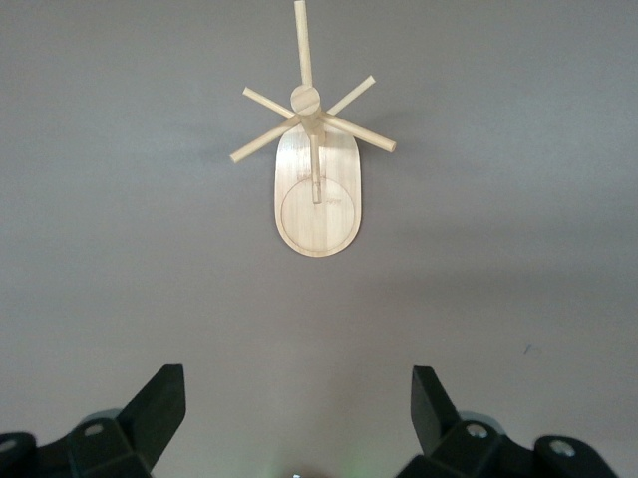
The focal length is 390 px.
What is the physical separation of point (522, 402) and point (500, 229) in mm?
311

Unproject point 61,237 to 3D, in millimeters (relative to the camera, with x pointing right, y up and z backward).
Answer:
(-439, 10, -644)

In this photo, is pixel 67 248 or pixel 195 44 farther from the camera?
pixel 67 248

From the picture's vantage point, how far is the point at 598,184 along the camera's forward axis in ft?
2.00

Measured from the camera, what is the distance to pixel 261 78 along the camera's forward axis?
1.964 feet

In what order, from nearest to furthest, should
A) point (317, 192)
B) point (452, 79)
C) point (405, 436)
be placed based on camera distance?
point (317, 192)
point (452, 79)
point (405, 436)

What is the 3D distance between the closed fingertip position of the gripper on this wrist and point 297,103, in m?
0.24

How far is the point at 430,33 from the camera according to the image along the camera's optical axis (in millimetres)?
582

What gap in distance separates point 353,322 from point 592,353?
410 mm

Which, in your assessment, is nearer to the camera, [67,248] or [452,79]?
[452,79]

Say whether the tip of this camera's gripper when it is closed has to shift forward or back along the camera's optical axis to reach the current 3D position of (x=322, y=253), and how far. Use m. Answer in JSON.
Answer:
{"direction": "forward", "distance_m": 0.463}

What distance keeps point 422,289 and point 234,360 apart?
34.5 centimetres

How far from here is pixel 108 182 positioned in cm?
62.9

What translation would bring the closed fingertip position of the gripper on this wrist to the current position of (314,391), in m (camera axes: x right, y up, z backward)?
(-0.003, -0.199, -0.512)

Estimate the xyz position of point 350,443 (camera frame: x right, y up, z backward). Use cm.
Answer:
(5.1, -36.1, -69.2)

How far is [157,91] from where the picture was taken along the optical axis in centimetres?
60.5

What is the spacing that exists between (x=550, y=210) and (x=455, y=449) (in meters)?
0.63

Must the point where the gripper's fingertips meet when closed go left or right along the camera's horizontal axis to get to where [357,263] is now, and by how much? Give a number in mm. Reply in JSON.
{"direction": "right", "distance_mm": 68}

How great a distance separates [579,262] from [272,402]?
571 millimetres

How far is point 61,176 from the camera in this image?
2.061 feet

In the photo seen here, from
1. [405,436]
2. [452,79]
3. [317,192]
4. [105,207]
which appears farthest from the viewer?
[405,436]

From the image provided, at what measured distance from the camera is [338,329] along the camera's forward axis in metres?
0.66

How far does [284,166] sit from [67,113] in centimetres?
36.0

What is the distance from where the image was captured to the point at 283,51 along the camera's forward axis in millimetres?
592

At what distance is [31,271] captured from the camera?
2.148ft

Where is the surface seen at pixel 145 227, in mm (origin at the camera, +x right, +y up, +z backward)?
(-294, 26, -639)
